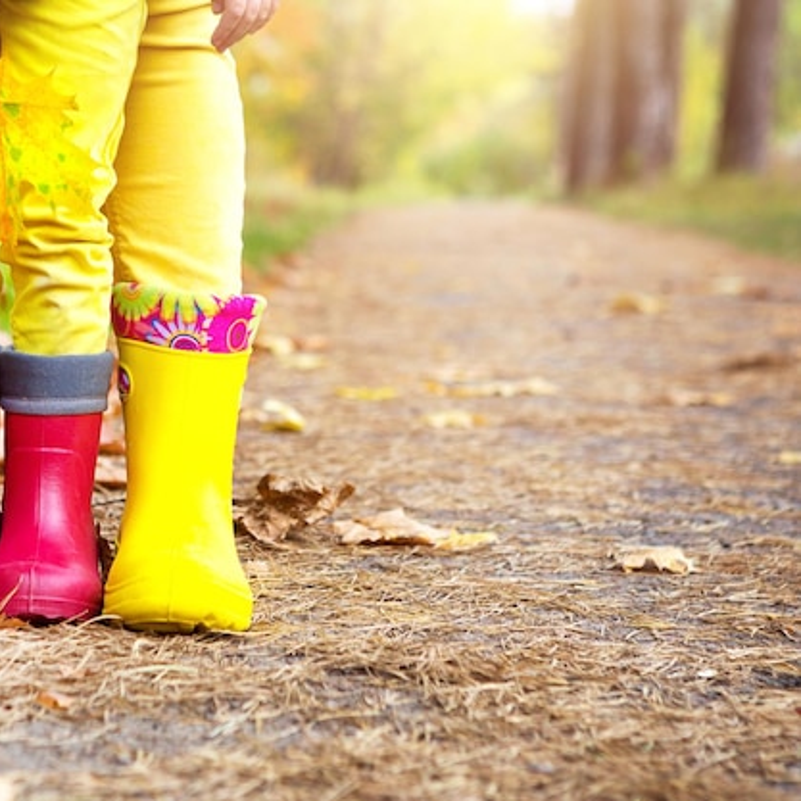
Guess how far the adult's yellow boot near (181, 458) is from the lens. Give it in m.
The distance between the lens and the adult's yellow boot near (181, 458) is 1.72 meters.
Guess how far pixel (60, 39) is from the lens. Give it in m.
The distance between the lens and pixel (60, 39) is 1.63 meters.
Guess how far pixel (204, 427) is from the lens. Give it in m.
The distance between the lens and pixel (204, 427) is 1.73 meters.
Guess how far pixel (262, 680) is from the lens. Give it in m.
The distance between the lens and pixel (262, 680) is 1.54 meters.
